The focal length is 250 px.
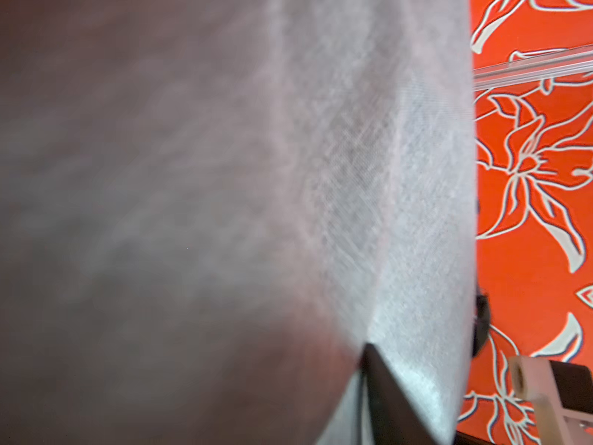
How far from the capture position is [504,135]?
535mm

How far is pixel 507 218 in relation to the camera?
51.9 centimetres

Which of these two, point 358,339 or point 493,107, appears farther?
point 493,107

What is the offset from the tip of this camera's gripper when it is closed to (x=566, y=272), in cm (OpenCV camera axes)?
(52.0, 4.2, 36.0)

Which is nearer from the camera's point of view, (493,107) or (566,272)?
(566,272)

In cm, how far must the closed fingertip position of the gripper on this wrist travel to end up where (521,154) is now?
66.8

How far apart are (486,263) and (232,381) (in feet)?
2.090

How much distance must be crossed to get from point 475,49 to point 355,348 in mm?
676

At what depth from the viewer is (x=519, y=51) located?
49.2 cm

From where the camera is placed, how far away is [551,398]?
0.639ft

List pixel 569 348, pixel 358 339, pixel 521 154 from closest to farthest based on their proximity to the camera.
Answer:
pixel 358 339 < pixel 569 348 < pixel 521 154

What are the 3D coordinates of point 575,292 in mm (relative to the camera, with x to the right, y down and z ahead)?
(530, 125, 448)

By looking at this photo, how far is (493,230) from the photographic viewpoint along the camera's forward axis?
1.745 feet

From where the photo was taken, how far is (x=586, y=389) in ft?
0.625

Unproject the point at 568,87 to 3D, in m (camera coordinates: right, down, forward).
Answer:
(0.565, -0.262, 0.478)

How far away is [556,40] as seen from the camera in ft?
1.489

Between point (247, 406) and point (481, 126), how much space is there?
72.0 centimetres

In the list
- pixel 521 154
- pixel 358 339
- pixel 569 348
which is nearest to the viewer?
pixel 358 339

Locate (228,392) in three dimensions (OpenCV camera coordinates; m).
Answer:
(-0.021, 0.049, 0.080)

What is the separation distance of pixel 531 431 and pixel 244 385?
701mm

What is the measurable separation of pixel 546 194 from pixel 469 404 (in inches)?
17.71

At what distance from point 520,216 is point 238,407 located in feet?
2.176

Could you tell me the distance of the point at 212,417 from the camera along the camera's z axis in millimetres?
78

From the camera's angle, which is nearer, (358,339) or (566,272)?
(358,339)

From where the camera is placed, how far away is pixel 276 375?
0.275 ft

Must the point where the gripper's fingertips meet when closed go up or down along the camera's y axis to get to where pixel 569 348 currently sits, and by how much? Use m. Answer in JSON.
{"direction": "down", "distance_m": 0.174}
